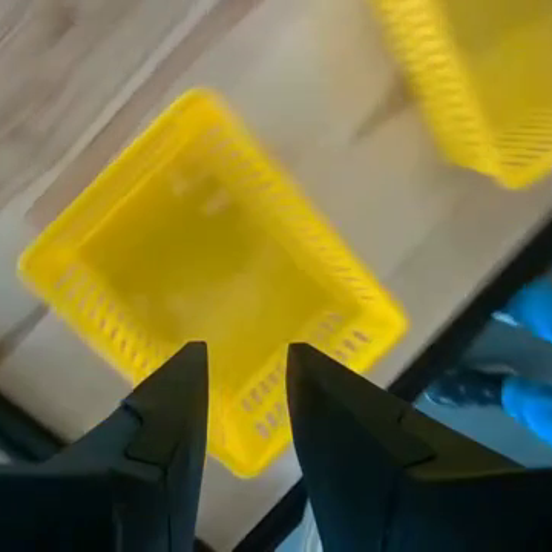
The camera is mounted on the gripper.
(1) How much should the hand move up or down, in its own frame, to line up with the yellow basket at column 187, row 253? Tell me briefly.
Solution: Move the gripper 2.8 centimeters down.
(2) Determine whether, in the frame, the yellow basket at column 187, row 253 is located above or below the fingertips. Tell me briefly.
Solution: The yellow basket at column 187, row 253 appears above the fingertips in the frame.
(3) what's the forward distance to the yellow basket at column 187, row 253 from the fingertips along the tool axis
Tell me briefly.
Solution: I'd say 17.7 centimeters.
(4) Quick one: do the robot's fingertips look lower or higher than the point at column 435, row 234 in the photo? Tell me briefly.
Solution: In the photo, the robot's fingertips appear lower than the point at column 435, row 234.
